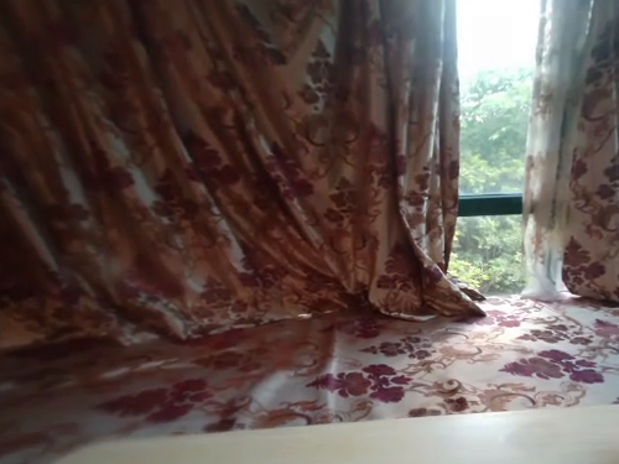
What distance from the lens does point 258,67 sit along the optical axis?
4.477 feet

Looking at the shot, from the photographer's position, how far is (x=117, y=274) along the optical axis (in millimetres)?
1424

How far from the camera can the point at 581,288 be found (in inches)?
51.26

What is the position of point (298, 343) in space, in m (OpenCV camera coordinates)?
(-0.040, 0.436, 1.145)

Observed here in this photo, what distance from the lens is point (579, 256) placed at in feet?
4.279

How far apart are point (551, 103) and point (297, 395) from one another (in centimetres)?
144.5

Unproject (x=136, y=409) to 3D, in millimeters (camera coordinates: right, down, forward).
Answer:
(-364, 494, 835)

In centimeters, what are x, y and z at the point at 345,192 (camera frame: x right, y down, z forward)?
(13.1, -17.3, 145.2)

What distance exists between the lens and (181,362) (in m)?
1.081

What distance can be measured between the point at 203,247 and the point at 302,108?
661mm

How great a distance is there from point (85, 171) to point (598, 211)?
1.630 m

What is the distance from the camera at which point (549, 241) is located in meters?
1.397

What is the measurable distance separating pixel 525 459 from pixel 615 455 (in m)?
0.096

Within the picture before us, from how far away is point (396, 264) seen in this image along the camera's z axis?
1332 mm

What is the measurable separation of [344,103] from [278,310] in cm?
93.2

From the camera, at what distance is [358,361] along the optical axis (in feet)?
3.118

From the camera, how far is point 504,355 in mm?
881

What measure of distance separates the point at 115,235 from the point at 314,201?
2.090ft
